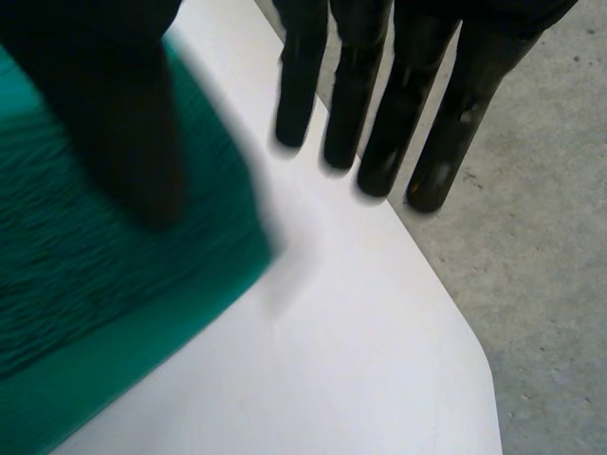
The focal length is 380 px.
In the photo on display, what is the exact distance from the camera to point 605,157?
44.6 cm

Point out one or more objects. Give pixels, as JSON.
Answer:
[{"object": "towel", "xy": [77, 285]}]

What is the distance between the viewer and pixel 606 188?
1.497ft
